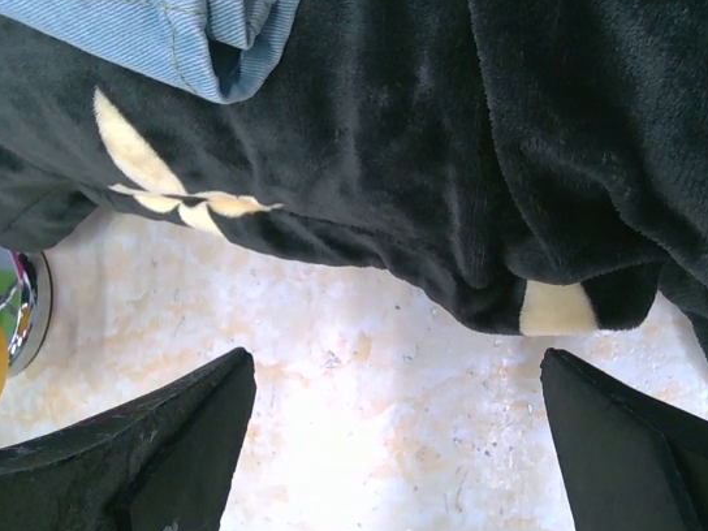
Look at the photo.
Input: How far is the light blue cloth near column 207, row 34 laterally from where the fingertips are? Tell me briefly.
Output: For the light blue cloth near column 207, row 34: 61 millimetres left.
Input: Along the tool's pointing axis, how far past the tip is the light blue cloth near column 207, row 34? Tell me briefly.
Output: That'd be 84 millimetres.
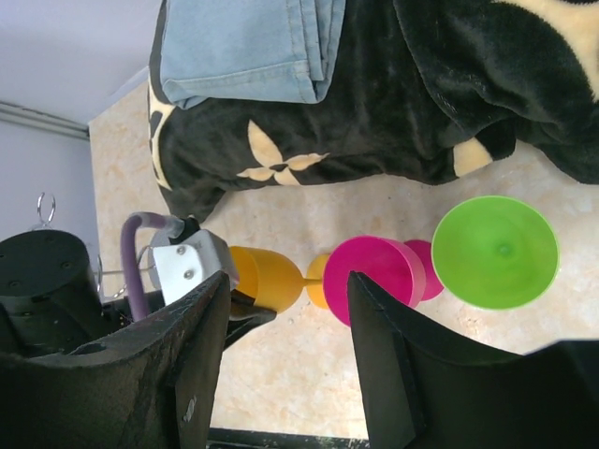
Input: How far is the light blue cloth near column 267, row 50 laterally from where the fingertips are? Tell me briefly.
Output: For the light blue cloth near column 267, row 50: 23 millimetres left.
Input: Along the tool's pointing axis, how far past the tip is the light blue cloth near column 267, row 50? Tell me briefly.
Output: That'd be 237 millimetres.
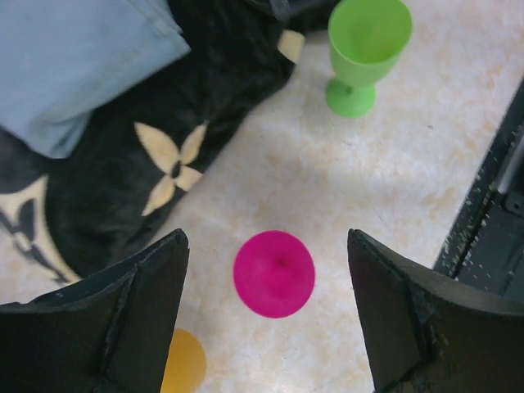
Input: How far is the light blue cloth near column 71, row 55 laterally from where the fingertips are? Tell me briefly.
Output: For the light blue cloth near column 71, row 55: 184 millimetres left.
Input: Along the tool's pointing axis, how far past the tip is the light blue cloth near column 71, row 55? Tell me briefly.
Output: That'd be 206 millimetres.
